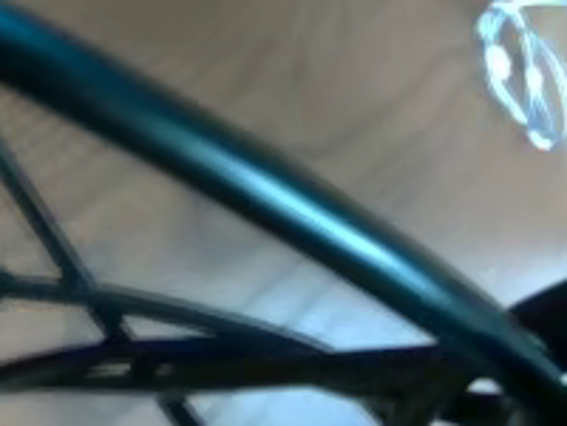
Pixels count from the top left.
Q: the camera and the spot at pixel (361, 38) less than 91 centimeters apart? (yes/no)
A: yes
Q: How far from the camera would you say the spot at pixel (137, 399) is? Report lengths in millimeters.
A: around 316 millimeters
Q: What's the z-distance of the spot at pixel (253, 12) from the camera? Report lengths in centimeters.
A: around 44.2 centimeters
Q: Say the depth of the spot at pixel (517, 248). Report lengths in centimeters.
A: around 66.8 centimeters
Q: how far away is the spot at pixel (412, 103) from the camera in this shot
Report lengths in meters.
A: around 0.575 meters
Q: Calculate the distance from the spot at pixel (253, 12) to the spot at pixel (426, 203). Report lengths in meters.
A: around 0.175 meters
